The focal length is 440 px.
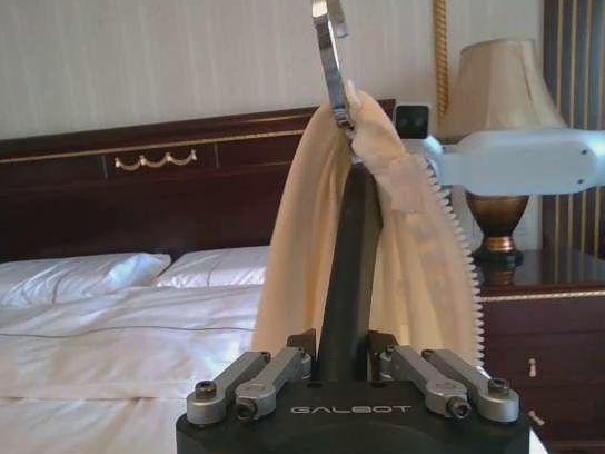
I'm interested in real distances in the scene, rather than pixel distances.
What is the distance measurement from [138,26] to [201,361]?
1.518m

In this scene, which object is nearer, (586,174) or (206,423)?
(206,423)

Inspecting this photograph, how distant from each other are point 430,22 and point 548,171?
1.363 m

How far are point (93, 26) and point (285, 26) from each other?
0.784m

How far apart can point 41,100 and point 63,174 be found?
0.327 meters

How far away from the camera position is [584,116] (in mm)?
1657

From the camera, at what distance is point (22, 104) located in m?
1.899

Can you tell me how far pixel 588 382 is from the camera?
1272 millimetres

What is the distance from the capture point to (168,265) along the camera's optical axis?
72.07 inches

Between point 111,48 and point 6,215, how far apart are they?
86.0cm

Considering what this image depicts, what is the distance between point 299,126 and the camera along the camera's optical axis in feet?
5.664

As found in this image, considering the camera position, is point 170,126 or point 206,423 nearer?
point 206,423

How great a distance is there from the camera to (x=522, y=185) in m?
0.539

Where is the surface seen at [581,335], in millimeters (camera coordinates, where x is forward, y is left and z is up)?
(1252, -822, -320)

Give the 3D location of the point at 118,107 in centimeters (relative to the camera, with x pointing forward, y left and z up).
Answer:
(185.6, 76.6, 49.8)

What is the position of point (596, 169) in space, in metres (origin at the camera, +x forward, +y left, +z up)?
(0.504, -0.345, 0.067)

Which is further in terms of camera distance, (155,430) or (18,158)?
(18,158)

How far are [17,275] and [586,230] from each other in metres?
2.223

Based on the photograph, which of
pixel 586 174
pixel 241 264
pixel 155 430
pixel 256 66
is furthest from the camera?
pixel 256 66

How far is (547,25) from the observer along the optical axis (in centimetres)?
162.2

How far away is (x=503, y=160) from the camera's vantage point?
54.1 centimetres

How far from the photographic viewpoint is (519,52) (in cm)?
136.9

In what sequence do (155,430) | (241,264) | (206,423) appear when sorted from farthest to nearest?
(241,264)
(155,430)
(206,423)
